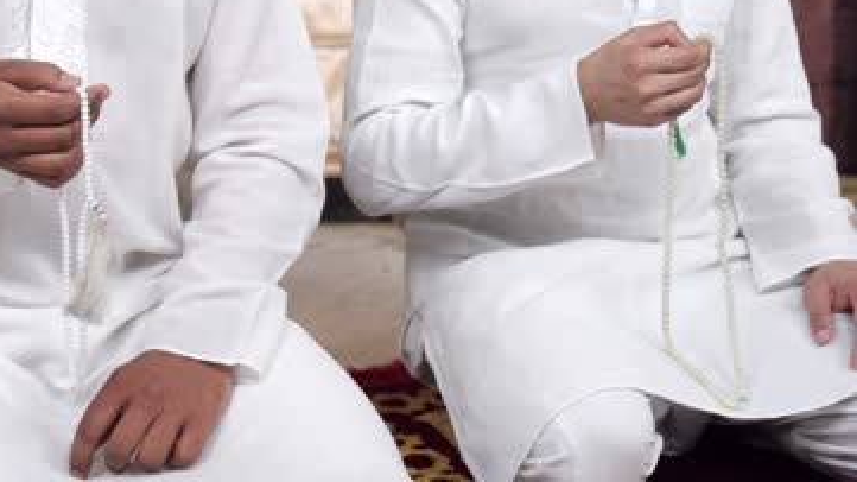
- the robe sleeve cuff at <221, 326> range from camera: 6.8 feet.
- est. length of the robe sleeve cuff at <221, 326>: 0.4 feet.
